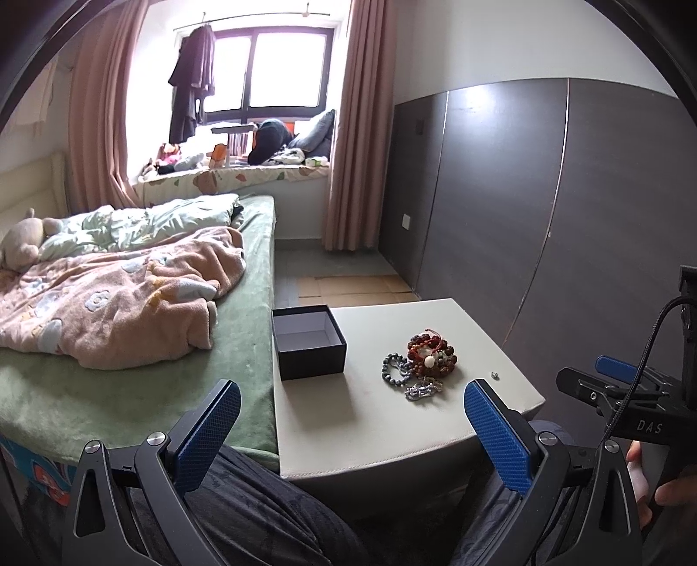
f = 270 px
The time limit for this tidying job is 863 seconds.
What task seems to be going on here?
Someone seems to be using hand-held grippers to put beaded bracelets away in a box.
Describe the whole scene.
This is a bedroom with a bed on the left, a bright window at the back and dark panels along the right wall. In front is a pale table holding an open box and some beaded jewellery. Black gripper jaws with blue pads reach in from the bottom of the view.
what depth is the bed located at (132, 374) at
Close to 33.0 centimetres.
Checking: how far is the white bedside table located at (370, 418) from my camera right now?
That's 34.1 centimetres.
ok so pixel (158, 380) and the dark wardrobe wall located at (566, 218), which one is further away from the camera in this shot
The more distant is the dark wardrobe wall located at (566, 218).
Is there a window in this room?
Yes, there is.
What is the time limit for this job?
The time limit is 863 seconds.
